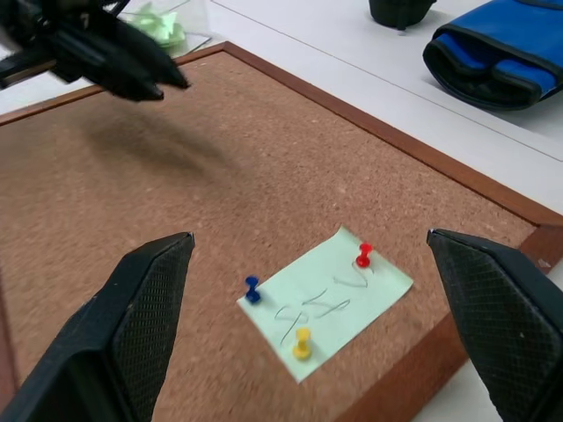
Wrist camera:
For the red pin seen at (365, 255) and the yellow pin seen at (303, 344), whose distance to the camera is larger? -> red pin
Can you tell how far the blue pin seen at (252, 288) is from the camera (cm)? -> 16.7
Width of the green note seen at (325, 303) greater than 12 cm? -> No.
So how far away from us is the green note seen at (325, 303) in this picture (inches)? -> 6.7
